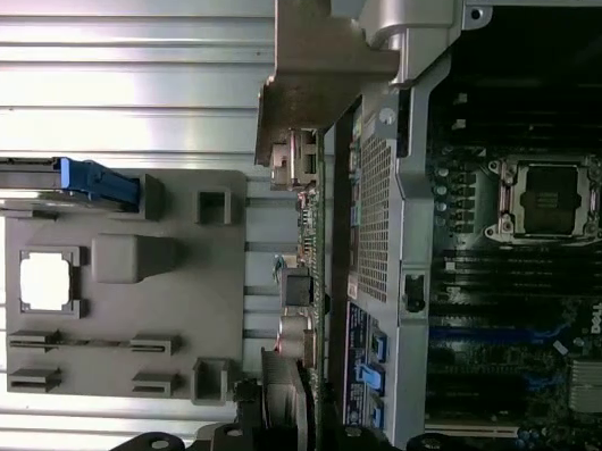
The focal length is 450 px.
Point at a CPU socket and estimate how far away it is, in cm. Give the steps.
Pixel: (548, 193)
Edges: (499, 200), (599, 200)
Apparent size = 599 − 499 = 100 px
Physical size ≈ 8.3 cm
Depth = focal length × physical size ÷ apparent size = 450 × 8.3 ÷ 100 = 37.4 cm
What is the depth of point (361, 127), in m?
0.34
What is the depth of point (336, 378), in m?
0.39
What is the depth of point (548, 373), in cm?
38.4
